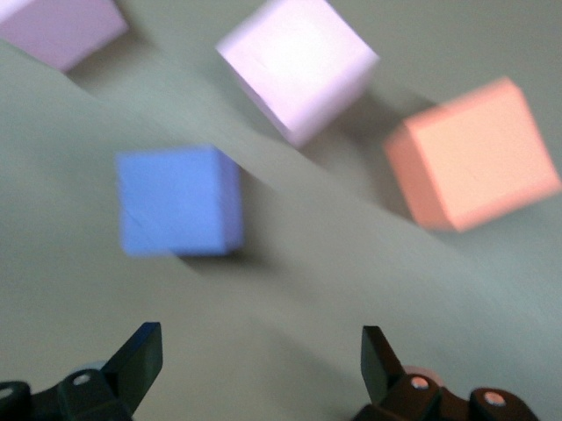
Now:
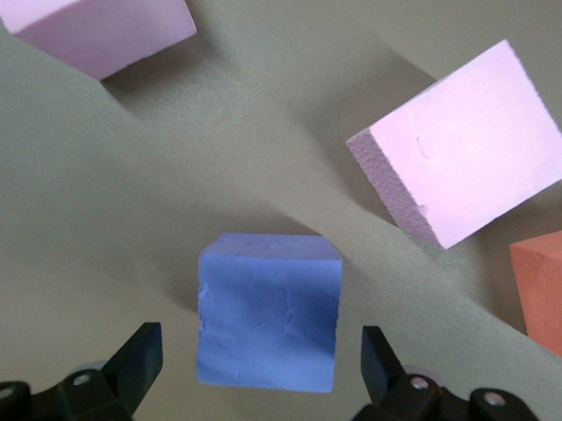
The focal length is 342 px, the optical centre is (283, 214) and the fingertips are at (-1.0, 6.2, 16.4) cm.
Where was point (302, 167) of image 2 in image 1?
[209, 109]
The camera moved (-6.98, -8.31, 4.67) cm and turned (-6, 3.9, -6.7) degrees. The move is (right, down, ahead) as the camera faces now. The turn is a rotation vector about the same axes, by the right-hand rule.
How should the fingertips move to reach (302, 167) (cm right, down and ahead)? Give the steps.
Same point in image 1: (209, 109)
Lens distortion: small
Without the rotation = (209, 109) rotated by (6, -3.9, 6.7) degrees = (196, 56)
Parallax in y = 56 − 167 = -111 px
Pixels from centre = 56 − 214 = -158 px
Depth = (focal length × move down − pixels from centre × move ahead) / parallax = (342 × (-8.31) − (-158) × 4.67) / (-111) = (-2842.02 − (-737.86)) / (-111) = -2104.16 / (-111) = 19.0 cm
Right of the camera = (x − centre x) × depth / focal length = (302 − 283) × 19.0 / 342 = 1.1 cm
Down from the camera = (y − centre y) × depth / focal length = (167 − 214) × 19.0 / 342 = -2.6 cm
From the fingertips = (right, down, depth) − fingertips = (1.1, -2.6, 19.0) − (-1.0, 6.2, 16.4) = (2.1, -8.8, 2.6) cm
If I closed now, would that point be between the fingertips? no
